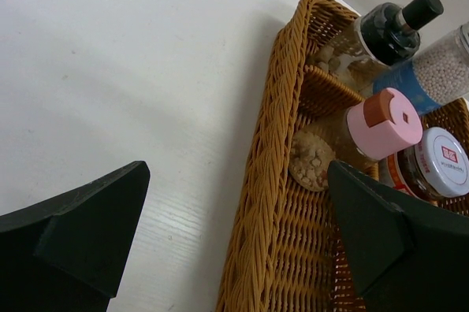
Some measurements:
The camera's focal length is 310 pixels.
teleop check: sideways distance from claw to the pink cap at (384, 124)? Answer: My estimate is 10.1 centimeters right.
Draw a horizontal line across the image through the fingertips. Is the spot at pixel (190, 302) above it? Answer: No.
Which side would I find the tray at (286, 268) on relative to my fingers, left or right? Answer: Easy: right.
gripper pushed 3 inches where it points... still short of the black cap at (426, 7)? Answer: Yes
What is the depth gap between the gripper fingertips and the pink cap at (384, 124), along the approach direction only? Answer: That'd be 6.0 centimeters.
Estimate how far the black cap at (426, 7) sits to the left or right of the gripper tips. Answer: Should be 15.7 centimeters right.
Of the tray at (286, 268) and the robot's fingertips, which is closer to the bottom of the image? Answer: The tray at (286, 268) is nearer the bottom of the image than the robot's fingertips.
